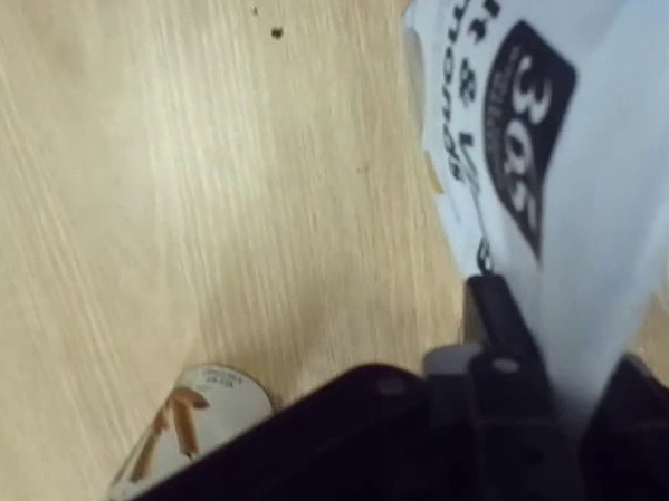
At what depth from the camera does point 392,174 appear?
422 mm

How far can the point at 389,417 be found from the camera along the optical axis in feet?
0.37

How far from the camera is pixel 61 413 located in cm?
54.6

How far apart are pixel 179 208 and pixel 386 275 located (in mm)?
121

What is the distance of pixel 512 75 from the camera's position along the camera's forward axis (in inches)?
5.39

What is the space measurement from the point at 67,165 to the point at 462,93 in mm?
351

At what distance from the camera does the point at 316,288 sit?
0.46 meters

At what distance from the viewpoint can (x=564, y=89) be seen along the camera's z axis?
12.3 centimetres

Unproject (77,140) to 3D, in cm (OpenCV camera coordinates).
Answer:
(-14.0, -6.1, 45.2)

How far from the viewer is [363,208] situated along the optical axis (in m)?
0.43

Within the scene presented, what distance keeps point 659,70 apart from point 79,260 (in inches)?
16.89

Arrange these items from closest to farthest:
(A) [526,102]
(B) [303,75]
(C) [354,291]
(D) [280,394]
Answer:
(A) [526,102], (B) [303,75], (C) [354,291], (D) [280,394]

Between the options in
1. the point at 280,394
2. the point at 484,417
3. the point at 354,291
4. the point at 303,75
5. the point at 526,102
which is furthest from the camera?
the point at 280,394

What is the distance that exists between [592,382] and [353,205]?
318 millimetres

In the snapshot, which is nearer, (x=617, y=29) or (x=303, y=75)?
(x=617, y=29)

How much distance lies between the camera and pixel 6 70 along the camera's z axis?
44.1cm

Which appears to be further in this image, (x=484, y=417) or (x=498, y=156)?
(x=498, y=156)

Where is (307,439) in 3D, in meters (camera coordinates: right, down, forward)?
(-0.003, 0.025, 0.108)

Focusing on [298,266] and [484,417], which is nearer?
[484,417]

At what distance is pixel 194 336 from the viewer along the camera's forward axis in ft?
1.62

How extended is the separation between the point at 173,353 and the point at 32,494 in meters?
0.18

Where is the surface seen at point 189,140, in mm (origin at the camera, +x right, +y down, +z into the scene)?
(-77, -59, 437)

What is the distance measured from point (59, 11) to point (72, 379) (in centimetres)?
23.4
